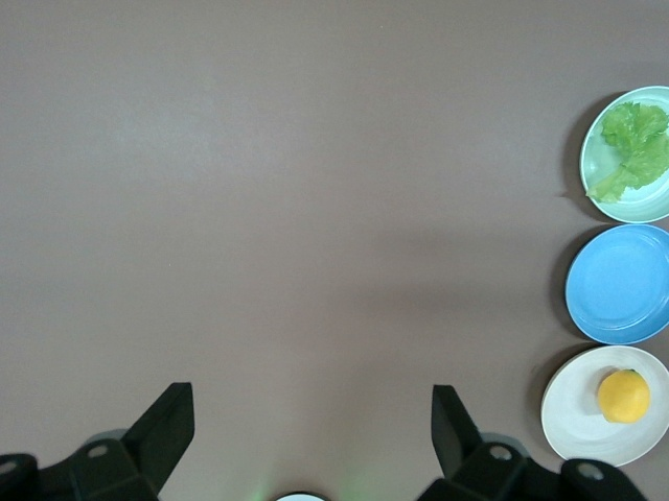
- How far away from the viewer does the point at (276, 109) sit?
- About 58.9 cm
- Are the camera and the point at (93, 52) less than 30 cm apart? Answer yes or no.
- No
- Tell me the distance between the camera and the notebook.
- Can't see any notebook
